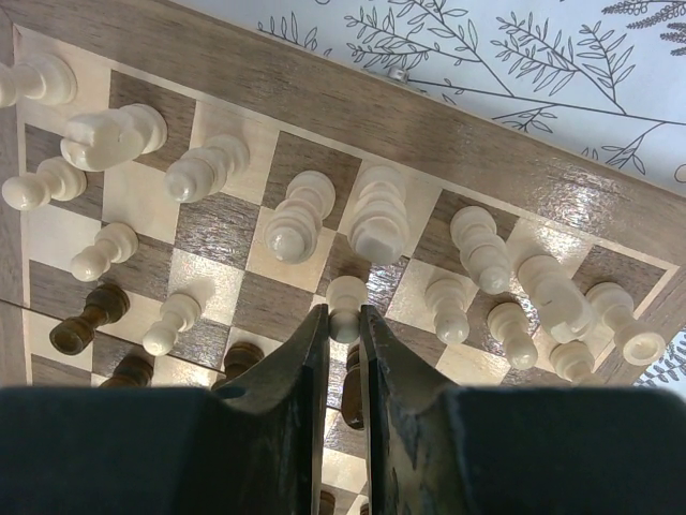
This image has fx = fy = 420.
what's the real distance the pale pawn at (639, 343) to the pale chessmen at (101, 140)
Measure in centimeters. 18.1
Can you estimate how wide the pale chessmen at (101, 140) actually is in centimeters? 1.6
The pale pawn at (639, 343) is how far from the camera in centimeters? 13.9
